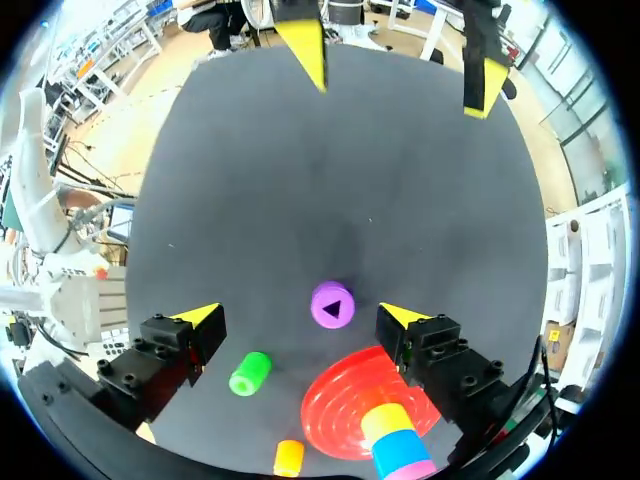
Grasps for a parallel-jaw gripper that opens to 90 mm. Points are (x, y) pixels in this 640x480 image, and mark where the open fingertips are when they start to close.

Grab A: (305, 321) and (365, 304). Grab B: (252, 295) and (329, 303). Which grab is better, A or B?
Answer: A

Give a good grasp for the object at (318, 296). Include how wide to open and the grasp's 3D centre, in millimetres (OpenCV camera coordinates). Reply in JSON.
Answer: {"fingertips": [[301, 307], [363, 296]], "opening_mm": 52, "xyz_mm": [20, 57, 170]}

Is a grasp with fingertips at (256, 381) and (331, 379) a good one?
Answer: No

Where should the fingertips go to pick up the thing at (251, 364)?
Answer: [[233, 356], [273, 385]]

